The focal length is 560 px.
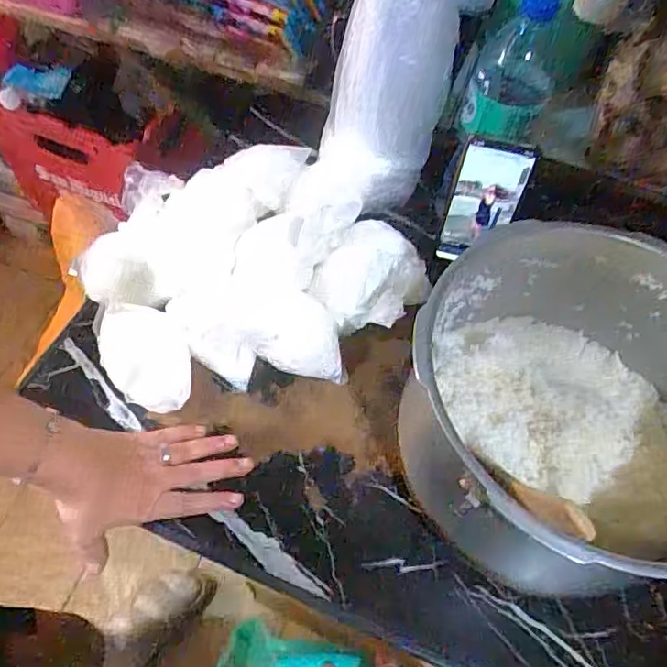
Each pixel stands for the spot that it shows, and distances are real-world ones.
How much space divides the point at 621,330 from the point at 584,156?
0.23m

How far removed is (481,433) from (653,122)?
415mm

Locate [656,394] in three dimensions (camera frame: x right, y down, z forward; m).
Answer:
(0.302, 0.057, 0.523)

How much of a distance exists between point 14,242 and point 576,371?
1207mm

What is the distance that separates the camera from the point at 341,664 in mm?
513

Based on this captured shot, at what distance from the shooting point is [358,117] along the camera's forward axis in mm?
574

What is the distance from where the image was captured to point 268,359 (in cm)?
53.1

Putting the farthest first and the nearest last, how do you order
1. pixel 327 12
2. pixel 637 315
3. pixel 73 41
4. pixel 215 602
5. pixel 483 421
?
pixel 215 602 → pixel 73 41 → pixel 327 12 → pixel 637 315 → pixel 483 421

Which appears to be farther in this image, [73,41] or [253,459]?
[73,41]

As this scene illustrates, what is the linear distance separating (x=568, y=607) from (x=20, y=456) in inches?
17.31

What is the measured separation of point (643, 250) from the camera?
1.520 ft

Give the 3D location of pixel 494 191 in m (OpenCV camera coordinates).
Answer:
(0.165, -0.145, 0.574)

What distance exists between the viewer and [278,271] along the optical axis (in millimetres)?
564

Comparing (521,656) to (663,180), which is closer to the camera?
(521,656)

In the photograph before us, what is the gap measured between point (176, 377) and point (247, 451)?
3.69 inches

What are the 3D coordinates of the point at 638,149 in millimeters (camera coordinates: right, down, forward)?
(339, -204, 623)

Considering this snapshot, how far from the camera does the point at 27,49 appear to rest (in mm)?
848

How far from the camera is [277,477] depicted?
51.0 cm

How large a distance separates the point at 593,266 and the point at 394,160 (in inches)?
8.74

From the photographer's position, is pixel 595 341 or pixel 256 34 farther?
pixel 256 34

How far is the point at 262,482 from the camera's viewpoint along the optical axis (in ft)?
1.66

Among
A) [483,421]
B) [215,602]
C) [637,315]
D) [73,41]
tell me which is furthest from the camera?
[215,602]

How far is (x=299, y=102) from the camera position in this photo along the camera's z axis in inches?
28.81
